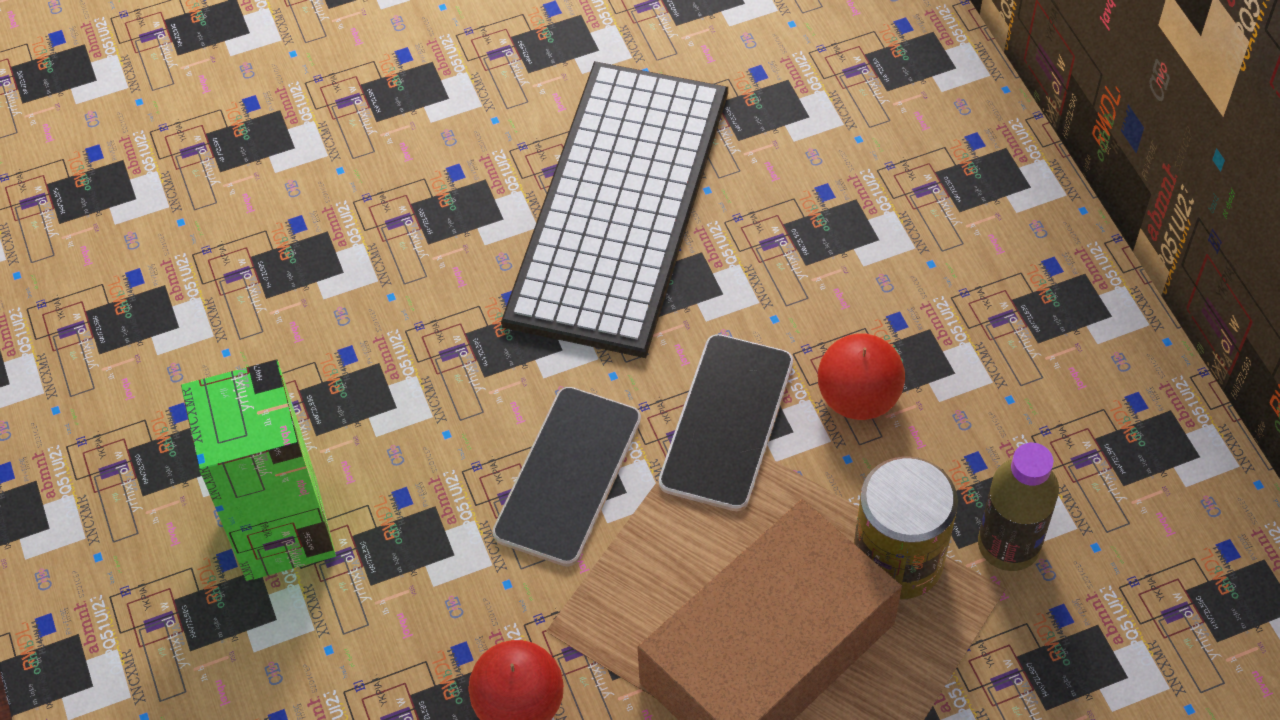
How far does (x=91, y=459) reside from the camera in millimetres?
1730

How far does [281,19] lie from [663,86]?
0.38m

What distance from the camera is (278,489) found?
156.3cm

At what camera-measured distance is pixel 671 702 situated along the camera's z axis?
5.172ft

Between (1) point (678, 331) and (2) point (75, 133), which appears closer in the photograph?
(1) point (678, 331)

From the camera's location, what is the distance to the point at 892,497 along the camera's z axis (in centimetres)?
156.8

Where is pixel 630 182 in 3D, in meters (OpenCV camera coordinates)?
(-0.009, -0.160, 1.850)

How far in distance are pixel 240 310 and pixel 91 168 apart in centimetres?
22.2

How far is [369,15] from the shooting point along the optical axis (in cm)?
198.4

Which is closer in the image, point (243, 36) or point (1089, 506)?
point (1089, 506)

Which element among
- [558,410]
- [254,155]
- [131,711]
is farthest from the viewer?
[254,155]

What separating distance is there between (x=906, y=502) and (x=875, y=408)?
145mm

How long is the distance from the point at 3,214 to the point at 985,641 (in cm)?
95.5

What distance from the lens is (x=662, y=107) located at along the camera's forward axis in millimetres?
1895

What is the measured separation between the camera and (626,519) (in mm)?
1689

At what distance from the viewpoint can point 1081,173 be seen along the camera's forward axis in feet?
6.12

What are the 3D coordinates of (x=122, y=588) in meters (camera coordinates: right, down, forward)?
(-0.420, 0.185, 1.666)
